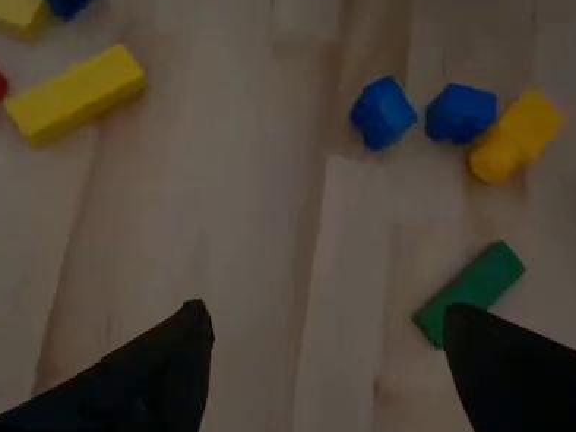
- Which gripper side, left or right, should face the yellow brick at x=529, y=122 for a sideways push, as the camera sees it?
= right
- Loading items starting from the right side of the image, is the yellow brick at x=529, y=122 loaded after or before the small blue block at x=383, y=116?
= before
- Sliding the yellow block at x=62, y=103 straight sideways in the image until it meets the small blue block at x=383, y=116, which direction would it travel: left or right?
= right
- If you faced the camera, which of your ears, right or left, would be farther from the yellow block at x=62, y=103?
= left
